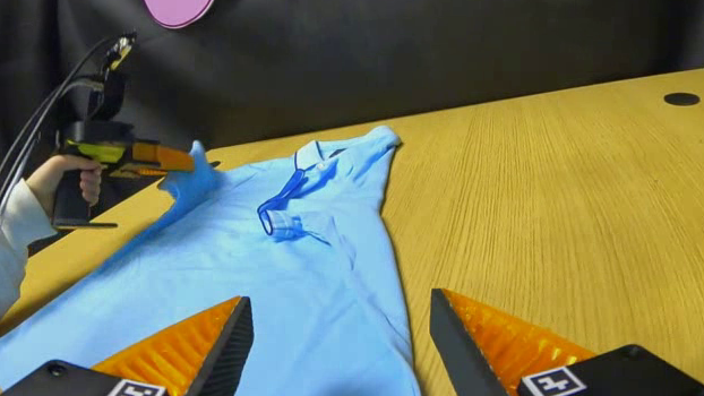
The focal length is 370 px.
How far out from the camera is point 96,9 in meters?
0.686

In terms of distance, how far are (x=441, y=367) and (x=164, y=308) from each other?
0.804 feet

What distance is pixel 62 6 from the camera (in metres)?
0.711

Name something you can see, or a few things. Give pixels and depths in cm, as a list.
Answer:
- raised sleeve (195, 174): 48.2 cm
- shirt (295, 293): 27.7 cm

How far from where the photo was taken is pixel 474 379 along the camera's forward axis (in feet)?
0.308

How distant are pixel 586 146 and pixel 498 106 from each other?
0.227 meters

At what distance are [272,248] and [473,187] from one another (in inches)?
8.21

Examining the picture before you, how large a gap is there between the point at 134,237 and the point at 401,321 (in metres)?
0.395

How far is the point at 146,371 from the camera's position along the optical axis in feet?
0.276

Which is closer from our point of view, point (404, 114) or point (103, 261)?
point (103, 261)

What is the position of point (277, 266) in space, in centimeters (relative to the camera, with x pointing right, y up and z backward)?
(-6.5, -7.1, -31.6)

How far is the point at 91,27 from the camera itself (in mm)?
724

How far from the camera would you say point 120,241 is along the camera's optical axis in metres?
0.450

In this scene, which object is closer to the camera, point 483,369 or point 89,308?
point 483,369

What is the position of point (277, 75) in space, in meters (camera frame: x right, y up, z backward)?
(-0.146, 0.271, -0.664)

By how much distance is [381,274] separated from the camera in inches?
10.25

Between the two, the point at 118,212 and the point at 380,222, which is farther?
the point at 118,212

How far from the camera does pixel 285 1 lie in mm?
564
